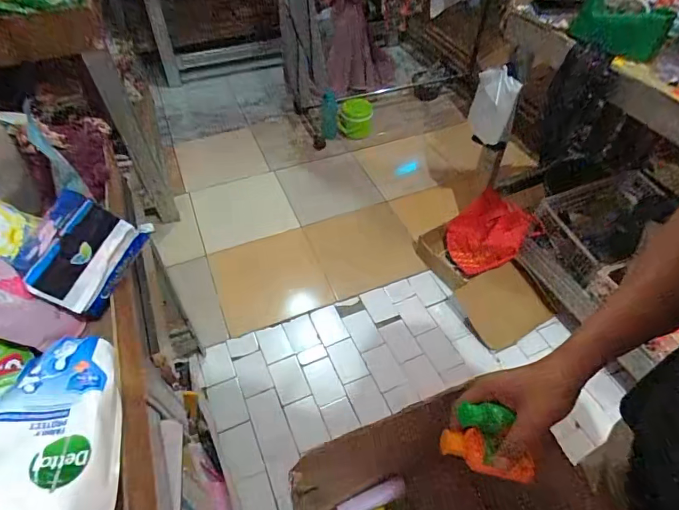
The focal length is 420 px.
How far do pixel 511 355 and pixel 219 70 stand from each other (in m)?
2.080

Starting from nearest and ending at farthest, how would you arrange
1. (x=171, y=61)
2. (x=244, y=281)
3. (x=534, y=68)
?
(x=534, y=68), (x=244, y=281), (x=171, y=61)

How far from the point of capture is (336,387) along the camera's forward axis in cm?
129.7

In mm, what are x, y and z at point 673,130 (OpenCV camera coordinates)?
(837, -311, 1058)

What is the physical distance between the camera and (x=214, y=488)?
0.822 m

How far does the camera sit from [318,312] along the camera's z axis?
1442 mm

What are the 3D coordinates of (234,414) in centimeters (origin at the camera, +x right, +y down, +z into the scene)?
(-30.8, 46.6, 123.5)

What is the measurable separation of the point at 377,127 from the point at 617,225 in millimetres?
1152

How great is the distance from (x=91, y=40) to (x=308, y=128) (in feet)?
3.104

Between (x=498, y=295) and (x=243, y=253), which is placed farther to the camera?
(x=243, y=253)

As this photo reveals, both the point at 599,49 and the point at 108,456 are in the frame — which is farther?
the point at 599,49

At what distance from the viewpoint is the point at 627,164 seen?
1426 millimetres

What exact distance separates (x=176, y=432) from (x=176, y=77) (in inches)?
86.05

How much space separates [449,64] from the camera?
2266 millimetres

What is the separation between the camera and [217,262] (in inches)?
71.06

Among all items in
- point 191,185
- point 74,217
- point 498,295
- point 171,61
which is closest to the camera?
point 74,217

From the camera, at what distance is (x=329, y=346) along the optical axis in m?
1.375

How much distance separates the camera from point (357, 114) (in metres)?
2.051

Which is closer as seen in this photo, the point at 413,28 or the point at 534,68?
the point at 534,68

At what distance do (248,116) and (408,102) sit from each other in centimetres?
84.3

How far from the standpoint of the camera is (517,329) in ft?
4.539

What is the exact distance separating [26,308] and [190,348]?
0.863 m

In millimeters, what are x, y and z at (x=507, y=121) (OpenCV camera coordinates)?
(541, -429, 1357)
